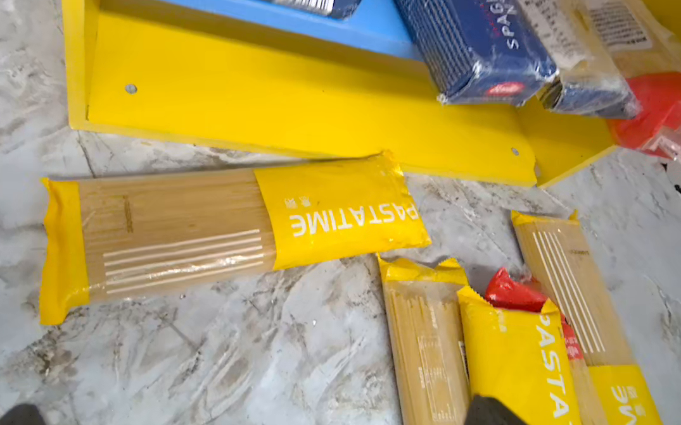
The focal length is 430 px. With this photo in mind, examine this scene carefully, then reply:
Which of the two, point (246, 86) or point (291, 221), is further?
point (246, 86)

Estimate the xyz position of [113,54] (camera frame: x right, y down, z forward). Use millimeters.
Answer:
(-190, -124, 322)

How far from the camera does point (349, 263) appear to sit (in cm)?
37.6

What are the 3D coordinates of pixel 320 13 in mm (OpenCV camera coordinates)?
(-14, -113, 255)

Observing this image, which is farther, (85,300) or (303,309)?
(303,309)

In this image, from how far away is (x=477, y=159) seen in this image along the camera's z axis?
1.635 ft

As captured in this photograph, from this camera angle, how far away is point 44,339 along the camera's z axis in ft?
0.779

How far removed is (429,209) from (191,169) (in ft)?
0.783

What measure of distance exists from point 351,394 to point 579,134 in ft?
1.189

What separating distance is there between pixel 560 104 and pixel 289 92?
0.216 meters

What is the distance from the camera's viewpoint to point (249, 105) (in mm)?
374

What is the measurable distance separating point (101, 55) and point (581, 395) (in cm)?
46.6

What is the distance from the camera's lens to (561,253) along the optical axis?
0.474 m

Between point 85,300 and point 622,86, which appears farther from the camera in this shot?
point 622,86

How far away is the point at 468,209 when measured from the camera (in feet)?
1.562

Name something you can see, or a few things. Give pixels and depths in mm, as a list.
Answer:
- red bag (657, 117): 347 mm

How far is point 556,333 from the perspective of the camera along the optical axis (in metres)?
0.385

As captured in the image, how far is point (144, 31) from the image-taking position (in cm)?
34.6
